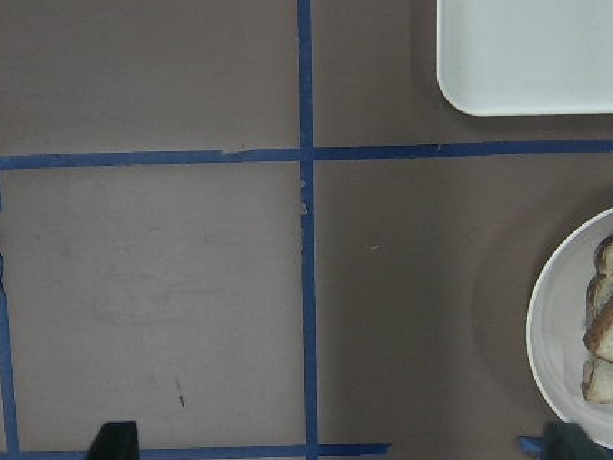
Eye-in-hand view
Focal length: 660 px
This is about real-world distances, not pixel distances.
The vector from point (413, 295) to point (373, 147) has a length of 119 mm.
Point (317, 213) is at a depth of 510 mm.
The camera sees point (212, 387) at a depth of 528 mm.
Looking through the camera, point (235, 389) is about 529 mm away.
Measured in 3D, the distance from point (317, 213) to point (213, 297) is 105 mm.
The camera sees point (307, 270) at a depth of 516 mm.
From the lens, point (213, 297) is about 517 mm away.
